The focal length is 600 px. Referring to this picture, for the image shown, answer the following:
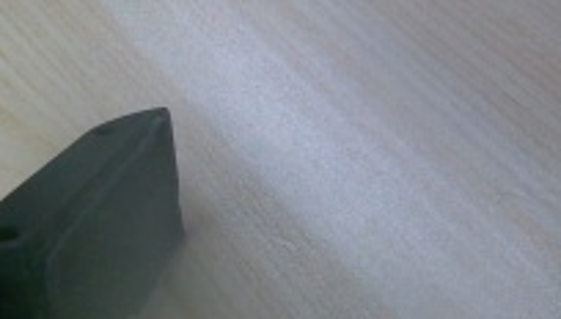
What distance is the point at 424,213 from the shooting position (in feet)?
0.332

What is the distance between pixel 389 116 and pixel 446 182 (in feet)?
0.054

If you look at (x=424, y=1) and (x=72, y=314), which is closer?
(x=72, y=314)

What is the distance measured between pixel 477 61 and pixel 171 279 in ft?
0.221

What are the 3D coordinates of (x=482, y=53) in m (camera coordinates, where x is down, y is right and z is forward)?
(-0.021, 0.039, 0.111)

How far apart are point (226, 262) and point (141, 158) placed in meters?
0.028

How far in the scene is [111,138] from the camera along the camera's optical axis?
0.276 feet

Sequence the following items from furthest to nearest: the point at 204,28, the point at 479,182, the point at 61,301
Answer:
the point at 204,28
the point at 479,182
the point at 61,301

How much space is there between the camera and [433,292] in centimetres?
9.6

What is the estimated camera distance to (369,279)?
0.099 metres

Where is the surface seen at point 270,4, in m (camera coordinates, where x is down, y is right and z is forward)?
(-0.032, -0.002, 0.123)

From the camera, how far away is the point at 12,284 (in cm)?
6.4

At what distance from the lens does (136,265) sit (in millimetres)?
83

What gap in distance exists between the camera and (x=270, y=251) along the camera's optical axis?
4.07 inches

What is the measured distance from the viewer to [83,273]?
0.071 m

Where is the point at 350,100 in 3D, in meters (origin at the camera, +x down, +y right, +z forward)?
(-0.011, 0.013, 0.112)

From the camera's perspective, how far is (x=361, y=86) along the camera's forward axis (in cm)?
11.2

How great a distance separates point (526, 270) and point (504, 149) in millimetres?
22

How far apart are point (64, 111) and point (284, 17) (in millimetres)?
45

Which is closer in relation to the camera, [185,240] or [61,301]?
[61,301]

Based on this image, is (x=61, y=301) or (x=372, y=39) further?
(x=372, y=39)

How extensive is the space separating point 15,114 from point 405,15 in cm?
7.7

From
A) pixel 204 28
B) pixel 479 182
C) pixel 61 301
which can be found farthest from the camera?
pixel 204 28
